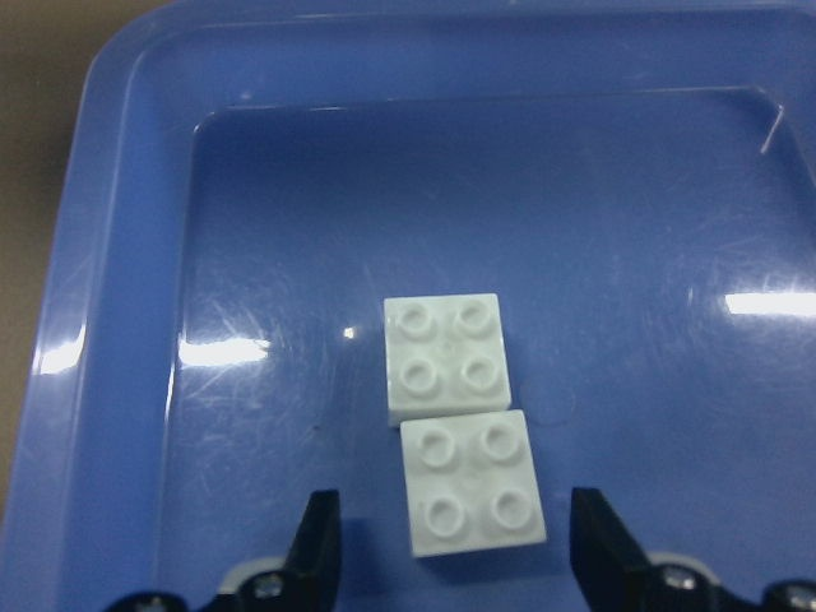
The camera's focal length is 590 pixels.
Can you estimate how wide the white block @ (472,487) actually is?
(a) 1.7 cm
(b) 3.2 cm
(b) 3.2 cm

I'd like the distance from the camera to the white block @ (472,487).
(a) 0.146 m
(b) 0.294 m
(a) 0.146 m

